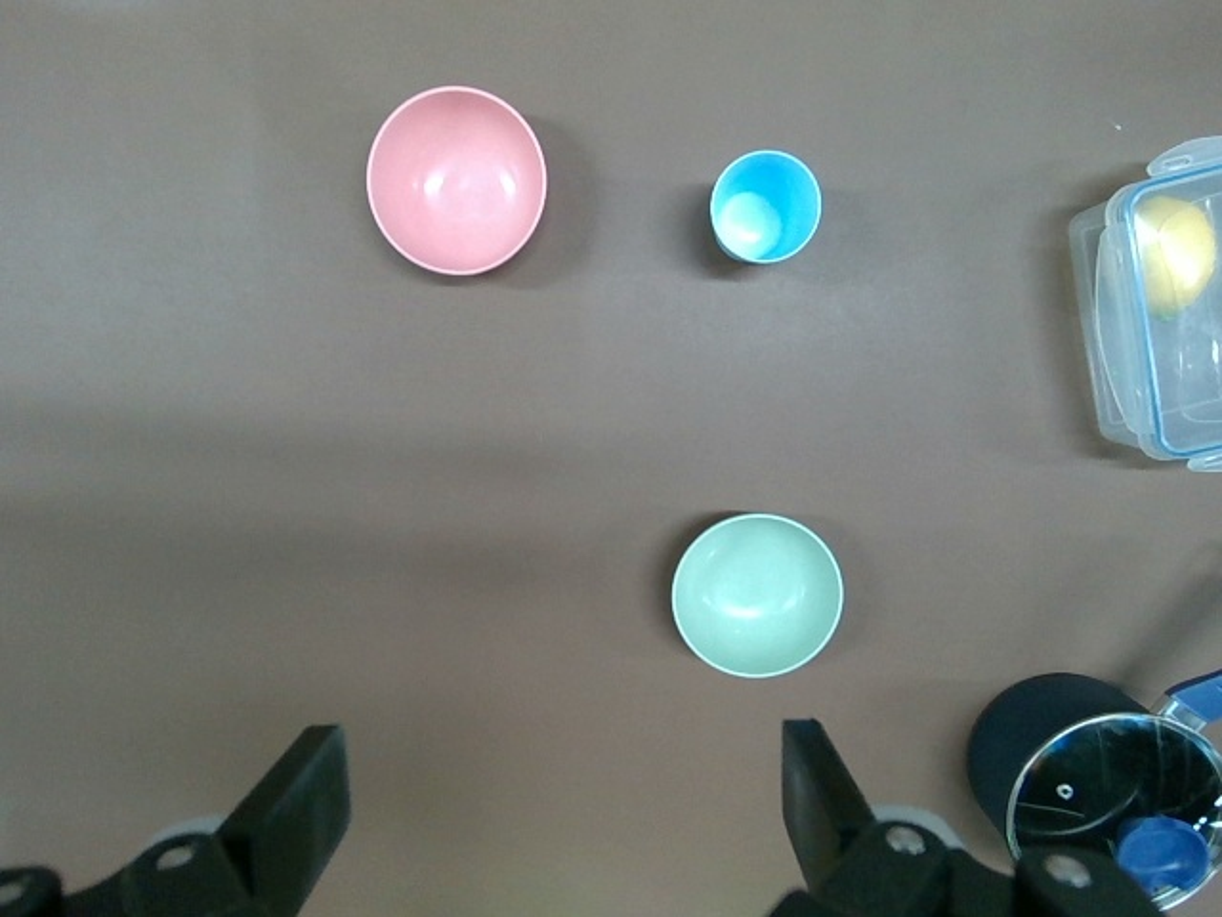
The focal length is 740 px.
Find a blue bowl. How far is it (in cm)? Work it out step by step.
Pixel: (766, 209)
Opposite edges: (765, 151), (765, 262)
Size in pixels = 262 − 151 = 111 px
Actual size ≈ 8.5 cm
Depth = focal length × actual size / size in pixels = 740 × 8.5 / 111 = 56.7 cm
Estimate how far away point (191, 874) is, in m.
0.099
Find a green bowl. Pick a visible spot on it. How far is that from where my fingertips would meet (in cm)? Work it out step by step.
Where the fingertips would meet: at (567, 730), depth ≈ 16.4 cm
Green bowl: at (757, 593), depth ≈ 63.2 cm
Forward = object depth − fingertip depth = 63.2 − 16.4 = 46.8 cm
Right of the fingertips ≈ 13.2 cm
Down from the fingertips ≈ 5.3 cm
Straight-line distance = √(forward² + right² + down²) = √(46.8² + 13.2² + 5.3²) = 48.9 cm
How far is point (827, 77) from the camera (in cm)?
57.6
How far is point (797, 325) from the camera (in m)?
0.605
